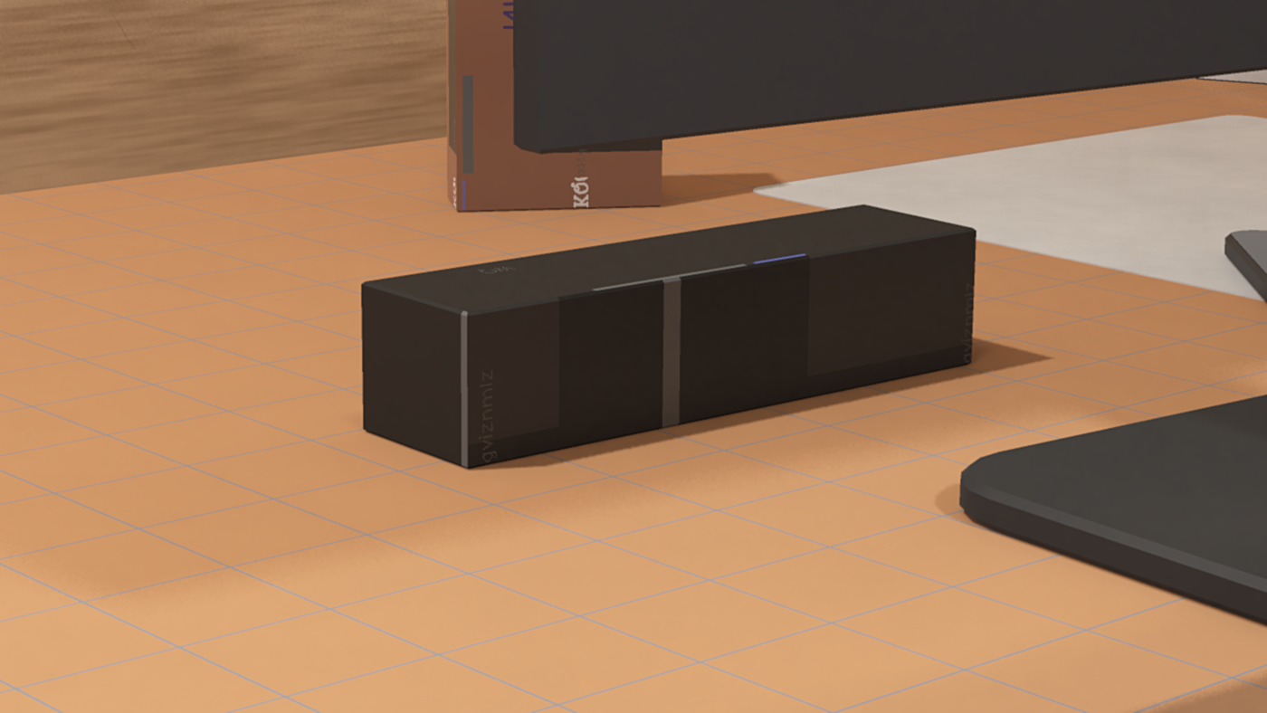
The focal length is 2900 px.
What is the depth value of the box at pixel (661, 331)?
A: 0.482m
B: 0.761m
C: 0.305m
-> B
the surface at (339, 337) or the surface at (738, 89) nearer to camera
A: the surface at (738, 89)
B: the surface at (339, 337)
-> A
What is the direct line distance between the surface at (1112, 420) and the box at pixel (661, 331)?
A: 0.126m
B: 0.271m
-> A
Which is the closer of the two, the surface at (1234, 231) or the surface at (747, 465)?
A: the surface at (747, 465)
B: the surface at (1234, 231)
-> A
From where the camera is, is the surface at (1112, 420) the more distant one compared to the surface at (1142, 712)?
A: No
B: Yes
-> B
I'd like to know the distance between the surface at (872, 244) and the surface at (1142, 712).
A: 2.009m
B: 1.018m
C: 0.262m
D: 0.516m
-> C
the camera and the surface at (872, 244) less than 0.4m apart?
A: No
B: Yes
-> A
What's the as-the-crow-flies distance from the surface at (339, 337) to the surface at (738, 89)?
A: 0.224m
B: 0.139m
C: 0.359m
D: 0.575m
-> C
